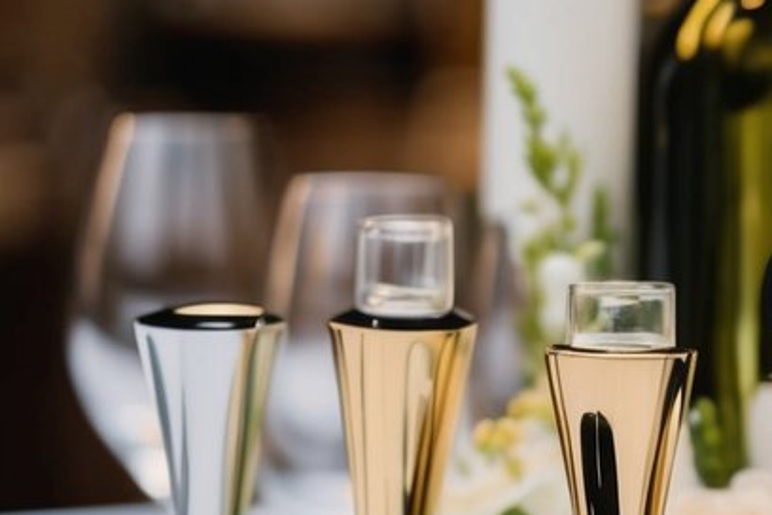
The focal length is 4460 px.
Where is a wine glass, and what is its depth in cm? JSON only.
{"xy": [161, 260], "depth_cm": 161.0}
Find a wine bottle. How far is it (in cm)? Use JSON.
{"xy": [759, 50], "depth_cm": 132.9}
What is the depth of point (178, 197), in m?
1.621
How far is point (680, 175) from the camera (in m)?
1.340
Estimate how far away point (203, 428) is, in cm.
118.4
